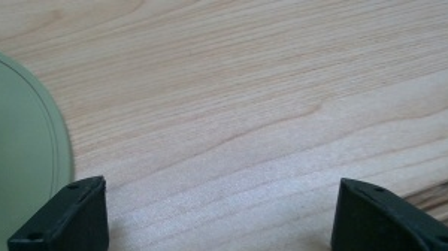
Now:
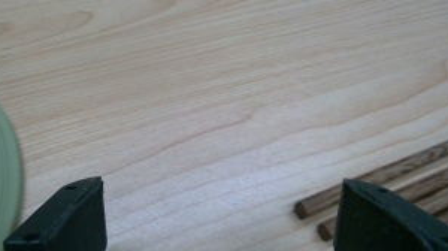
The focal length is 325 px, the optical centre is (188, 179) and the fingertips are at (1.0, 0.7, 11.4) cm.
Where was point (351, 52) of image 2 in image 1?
[439, 32]
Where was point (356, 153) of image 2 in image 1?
[447, 150]
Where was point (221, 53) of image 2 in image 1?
[284, 36]
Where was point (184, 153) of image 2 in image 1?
[244, 147]
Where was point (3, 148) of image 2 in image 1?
[54, 140]
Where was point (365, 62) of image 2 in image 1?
out of view
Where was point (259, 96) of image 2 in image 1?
[328, 84]
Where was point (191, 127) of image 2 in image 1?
[252, 119]
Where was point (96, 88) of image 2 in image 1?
[148, 77]
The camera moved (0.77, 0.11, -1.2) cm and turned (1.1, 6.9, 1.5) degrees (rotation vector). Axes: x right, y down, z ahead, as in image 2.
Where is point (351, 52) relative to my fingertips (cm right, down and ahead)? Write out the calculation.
Same point in image 1: (439, 32)
Lens distortion: small
With the camera's turn undone = (439, 32) rotated by (-1.1, -6.9, -1.5) degrees = (377, 45)
Shift in x = 377 − 351 = 26 px
Pixels from centre = 377 − 188 = 189 px
Depth = (focal length × move right − pixels from centre × move ahead) ÷ shift = (325 × 0.77 − 189 × (-1.2)) ÷ 26 = (250.25 − (-226.8)) ÷ 26 = 477.05 ÷ 26 = 18.3 cm
Right of the camera = (x − centre x) × depth ÷ focal length = (351 − 188) × 18.3 ÷ 325 = 9.2 cm
Down from the camera = (y − centre y) × depth ÷ focal length = (52 − 179) × 18.3 ÷ 325 = -7.2 cm
Offset = (right, down, depth) − fingertips = (9.2, -7.2, 18.3) − (1.0, 0.7, 11.4) = (8.2, -7.9, 6.9) cm
Between the fingers? no
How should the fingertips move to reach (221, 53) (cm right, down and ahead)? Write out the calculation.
Same point in image 1: (284, 36)
Lens distortion: small
With the camera's turn undone = (284, 36) rotated by (-1.1, -6.9, -1.5) degrees = (239, 45)
Shift in x = 239 − 221 = 18 px
Pixels from centre = 239 − 188 = 51 px
Depth = (focal length × move right − pixels from centre × move ahead) ÷ shift = (325 × 0.77 − 51 × (-1.2)) ÷ 18 = (250.25 − (-61.2)) ÷ 18 = 311.45 ÷ 18 = 17.3 cm
Right of the camera = (x − centre x) × depth ÷ focal length = (221 − 188) × 17.3 ÷ 325 = 1.8 cm
Down from the camera = (y − centre y) × depth ÷ focal length = (53 − 179) × 17.3 ÷ 325 = -6.7 cm
Offset = (right, down, depth) − fingertips = (1.8, -6.7, 17.3) − (1.0, 0.7, 11.4) = (0.8, -7.4, 5.9) cm
Between the fingers? no
